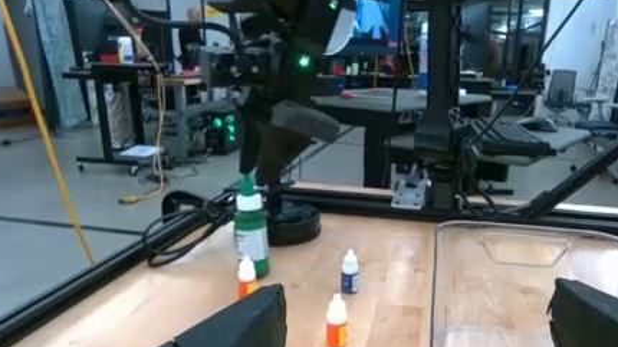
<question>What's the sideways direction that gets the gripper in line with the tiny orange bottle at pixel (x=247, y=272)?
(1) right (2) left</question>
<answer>(2) left</answer>
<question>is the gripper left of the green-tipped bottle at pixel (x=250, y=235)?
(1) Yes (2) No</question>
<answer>(2) No</answer>
